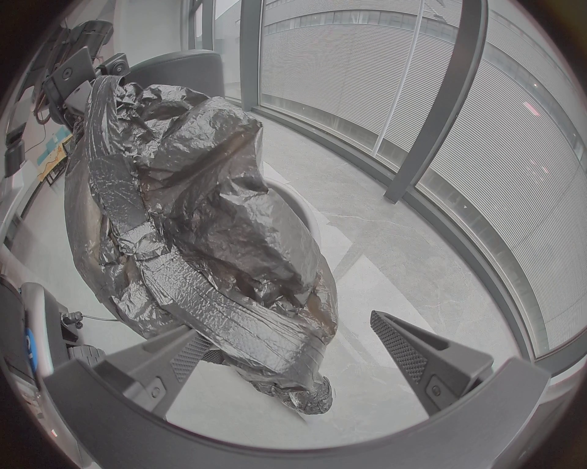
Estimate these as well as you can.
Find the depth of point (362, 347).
roughly 274 mm
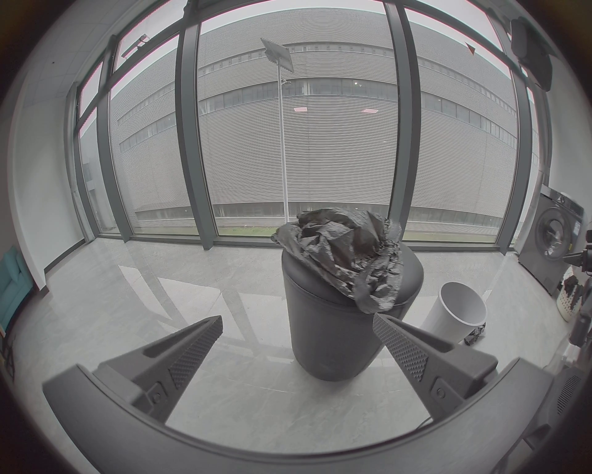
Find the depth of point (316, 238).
roughly 169 mm
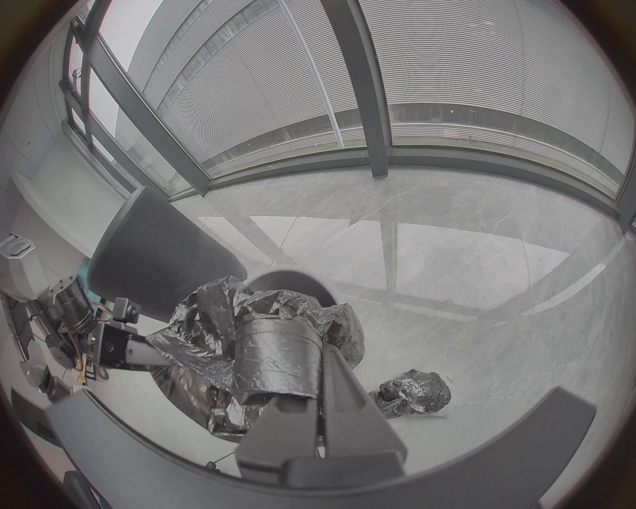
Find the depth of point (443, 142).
roughly 464 mm
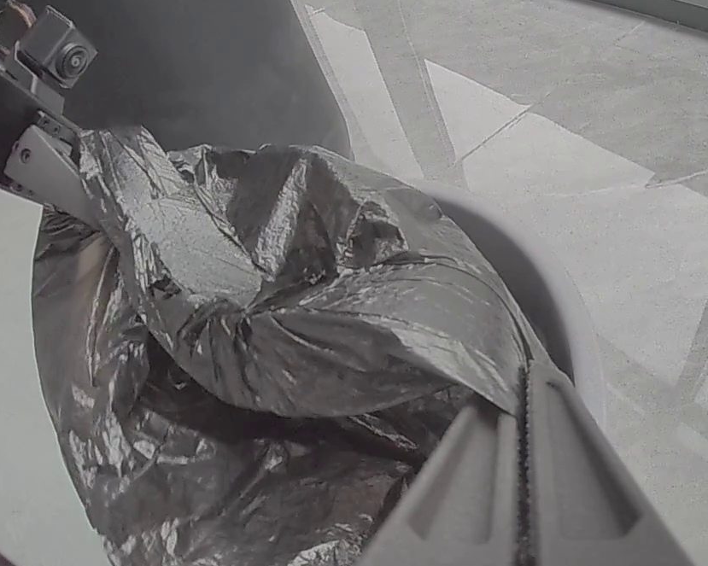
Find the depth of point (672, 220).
roughly 348 mm
